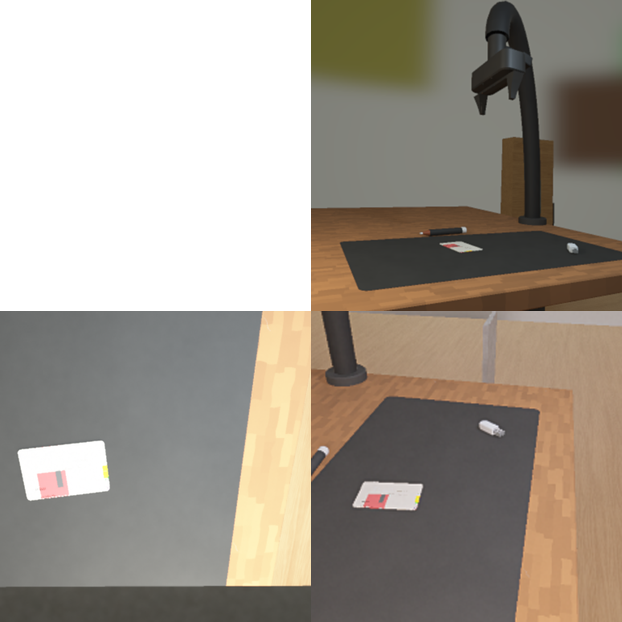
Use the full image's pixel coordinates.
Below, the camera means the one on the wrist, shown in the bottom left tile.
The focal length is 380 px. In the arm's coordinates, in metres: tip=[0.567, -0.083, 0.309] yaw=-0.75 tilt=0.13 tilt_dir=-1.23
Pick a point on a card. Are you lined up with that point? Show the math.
Card: at (64, 470)
Where the gripper would land: (104, 420)
Error right in the image ≈ -0.043 m
Error up in the image ≈ -0.051 m
Image right, in the arm's axes = (cos(yaw), sin(yaw)) = (cos(-0.75), sin(-0.75)) = (0.732, -0.682)
Image up, in the arm's axes = (-sin(yaw), cos(yaw)) = (0.682, 0.732)
Move = error right × image right + error up × image up = -0.043 × (0.732, -0.682) + (-0.051) × (0.682, 0.732) = (-0.066, -0.008) m
Goal = tip + move = (0.567, -0.083) + (-0.066, -0.008) = (0.501, -0.091) m
Distance to move = √((-0.066)² + (-0.008)²) = 0.066 m
Lined up (within 0.02 m)? 0.066 ≥ 0.02, so no
